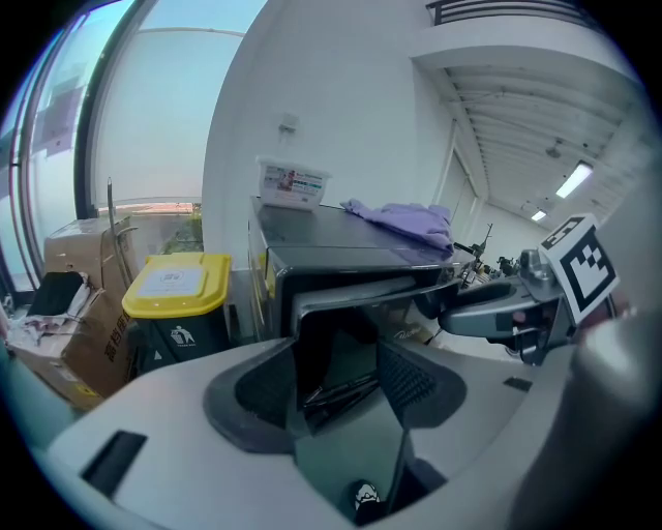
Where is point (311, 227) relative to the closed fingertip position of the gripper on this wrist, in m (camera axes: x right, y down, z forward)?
(-0.030, -0.090, 0.049)

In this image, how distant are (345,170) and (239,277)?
2.923ft

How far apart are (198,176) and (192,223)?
11.82 inches

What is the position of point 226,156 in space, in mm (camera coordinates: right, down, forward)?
(-488, -482, 543)

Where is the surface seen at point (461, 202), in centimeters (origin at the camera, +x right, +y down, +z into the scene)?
(295.4, -138.6, 284.4)

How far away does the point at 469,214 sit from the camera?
3.522 metres

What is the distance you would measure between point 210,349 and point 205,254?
416mm

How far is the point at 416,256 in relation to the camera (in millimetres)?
145

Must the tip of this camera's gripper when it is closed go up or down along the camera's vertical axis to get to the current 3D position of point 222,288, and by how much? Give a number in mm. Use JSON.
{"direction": "down", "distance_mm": 37}

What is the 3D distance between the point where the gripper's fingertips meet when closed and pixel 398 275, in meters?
0.063

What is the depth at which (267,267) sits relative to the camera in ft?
0.346

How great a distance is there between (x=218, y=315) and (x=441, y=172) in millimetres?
2506

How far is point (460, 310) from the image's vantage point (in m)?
0.129

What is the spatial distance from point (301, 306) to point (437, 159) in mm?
2215

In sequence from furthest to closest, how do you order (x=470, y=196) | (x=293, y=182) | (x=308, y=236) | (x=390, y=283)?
(x=470, y=196)
(x=293, y=182)
(x=308, y=236)
(x=390, y=283)

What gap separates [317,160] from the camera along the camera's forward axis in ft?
2.610

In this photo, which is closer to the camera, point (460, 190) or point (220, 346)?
point (220, 346)

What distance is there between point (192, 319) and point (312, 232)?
1.713 ft

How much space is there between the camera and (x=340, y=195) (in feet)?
3.222

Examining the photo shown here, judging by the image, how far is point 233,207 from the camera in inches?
26.07

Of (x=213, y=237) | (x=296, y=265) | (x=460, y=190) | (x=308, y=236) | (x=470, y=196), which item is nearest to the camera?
(x=296, y=265)

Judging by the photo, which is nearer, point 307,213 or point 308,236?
point 308,236

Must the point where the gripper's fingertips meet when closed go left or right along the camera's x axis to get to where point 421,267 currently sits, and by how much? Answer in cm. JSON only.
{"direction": "right", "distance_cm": 7.0}

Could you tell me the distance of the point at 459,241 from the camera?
12.464ft

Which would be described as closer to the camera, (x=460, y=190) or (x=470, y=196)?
(x=460, y=190)

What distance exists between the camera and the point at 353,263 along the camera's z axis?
107 mm

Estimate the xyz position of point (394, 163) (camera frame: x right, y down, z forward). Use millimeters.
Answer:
(506, -823, 1108)
